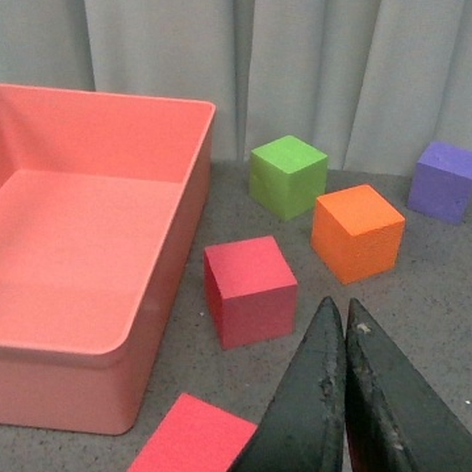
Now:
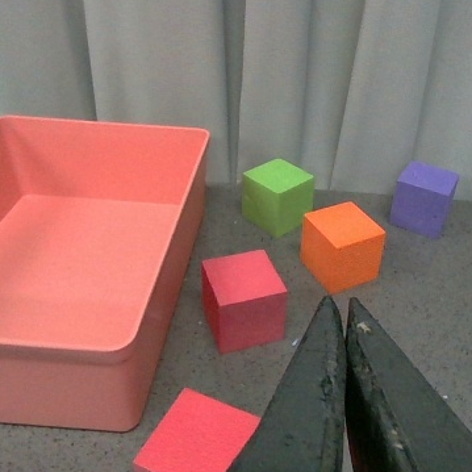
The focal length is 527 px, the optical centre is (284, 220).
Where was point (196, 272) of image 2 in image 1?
[199, 258]
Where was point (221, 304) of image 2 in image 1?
[225, 296]
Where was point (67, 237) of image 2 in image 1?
[62, 216]
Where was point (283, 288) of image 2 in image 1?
[292, 279]
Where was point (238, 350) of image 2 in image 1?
[243, 345]
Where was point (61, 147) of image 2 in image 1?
[56, 120]
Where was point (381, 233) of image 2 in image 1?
[400, 220]
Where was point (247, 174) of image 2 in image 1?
[256, 151]
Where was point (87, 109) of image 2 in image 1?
[85, 78]
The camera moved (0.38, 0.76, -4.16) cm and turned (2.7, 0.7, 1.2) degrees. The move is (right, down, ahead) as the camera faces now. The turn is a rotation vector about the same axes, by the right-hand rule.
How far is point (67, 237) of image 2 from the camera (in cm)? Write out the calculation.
In image 1: (62, 216)
Lens distortion: small
With the camera's turn undone = (62, 216) rotated by (-2.7, -0.7, -1.2) degrees = (54, 246)
Disparity in x = 54 - 67 = -13 px
Pixels from centre = 54 - 284 = -230 px
Depth = (focal length * move right - pixels from centre * move ahead) / disparity = (527 * 0.38 - (-230) * (-4.16)) / (-13) = (200.26 - 956.8) / (-13) = -756.54 / (-13) = 58.2 cm
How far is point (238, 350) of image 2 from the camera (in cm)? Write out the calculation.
In image 1: (243, 345)
Lens distortion: small
With the camera's turn undone = (243, 345) rotated by (-2.7, -0.7, -1.2) degrees = (239, 373)
Disparity in y = 373 - 350 = 23 px
Pixels from centre = 373 - 220 = 153 px
Depth = (focal length * move down - pixels from centre * move ahead) / disparity = (527 * 0.76 - 153 * (-4.16)) / 23 = (400.52 - (-636.48)) / 23 = 1037 / 23 = 45.1 cm
